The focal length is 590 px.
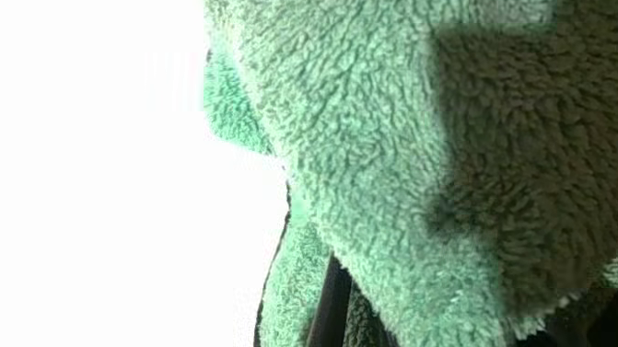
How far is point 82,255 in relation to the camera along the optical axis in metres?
0.240

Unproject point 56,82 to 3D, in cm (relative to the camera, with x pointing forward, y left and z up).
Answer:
(23.7, 9.3, 3.4)

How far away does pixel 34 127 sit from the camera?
0.241 m

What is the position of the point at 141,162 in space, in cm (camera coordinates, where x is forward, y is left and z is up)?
(23.0, 6.1, 0.4)

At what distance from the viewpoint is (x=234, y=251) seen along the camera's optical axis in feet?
0.731

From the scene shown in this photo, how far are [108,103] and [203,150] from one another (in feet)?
0.133

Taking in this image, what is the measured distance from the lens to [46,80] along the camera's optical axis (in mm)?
238

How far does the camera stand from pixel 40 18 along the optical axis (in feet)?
0.776

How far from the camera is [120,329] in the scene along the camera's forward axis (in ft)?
0.782

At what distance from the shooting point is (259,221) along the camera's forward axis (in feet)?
0.719

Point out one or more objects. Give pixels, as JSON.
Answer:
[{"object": "cloth", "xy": [453, 107]}]

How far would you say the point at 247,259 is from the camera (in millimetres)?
222

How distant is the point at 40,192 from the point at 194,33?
0.088 m

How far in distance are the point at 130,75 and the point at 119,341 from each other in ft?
0.337
